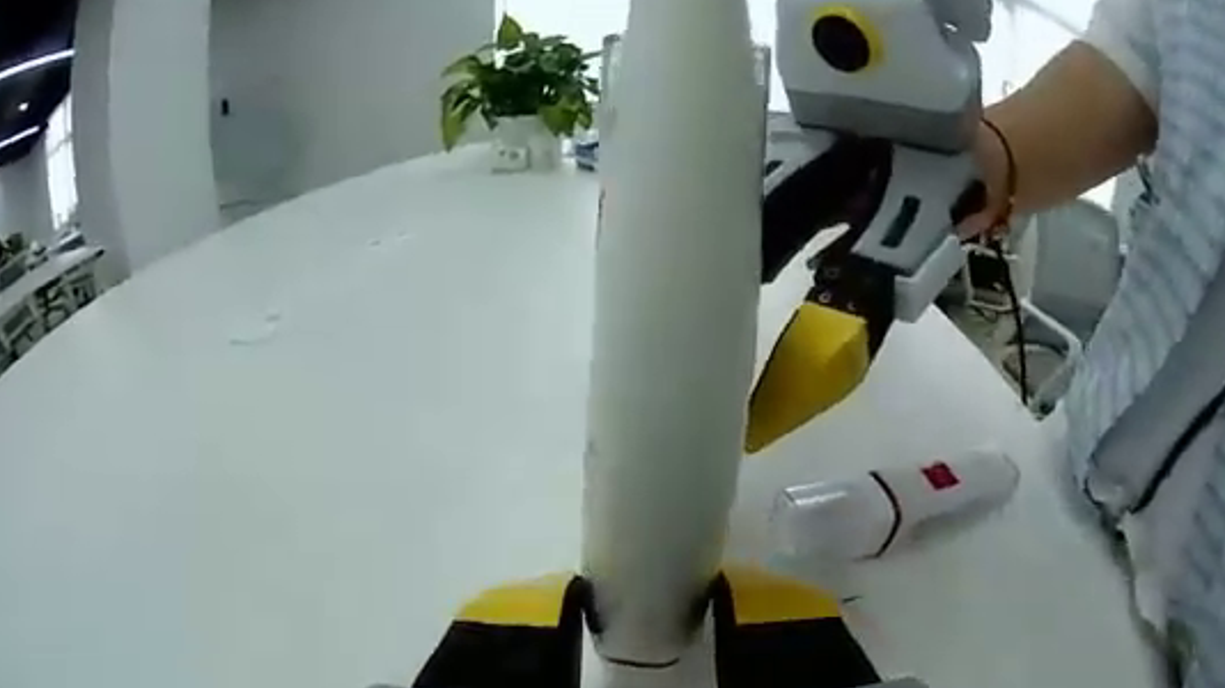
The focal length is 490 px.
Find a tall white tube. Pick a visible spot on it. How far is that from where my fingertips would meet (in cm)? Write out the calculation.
Where the fingertips would meet: pixel (629, 539), depth ≈ 12.4 cm
Tall white tube: pixel (687, 152), depth ≈ 6.5 cm
Forward = object depth - fingertip depth = 6.5 - 12.4 = -5.9 cm
Right of the fingertips ≈ 0.9 cm
Down from the fingertips ≈ -7.9 cm
Distance = sqrt(forward^2 + right^2 + down^2) = sqrt((-5.9)^2 + 0.9^2 + (-7.9)^2) = 9.9 cm
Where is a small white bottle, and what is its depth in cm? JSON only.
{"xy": [838, 519], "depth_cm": 16.0}
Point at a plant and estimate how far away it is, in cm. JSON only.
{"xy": [521, 72], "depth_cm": 95.2}
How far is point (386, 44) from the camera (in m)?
2.02
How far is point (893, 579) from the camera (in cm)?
15.7
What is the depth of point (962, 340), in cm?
35.1
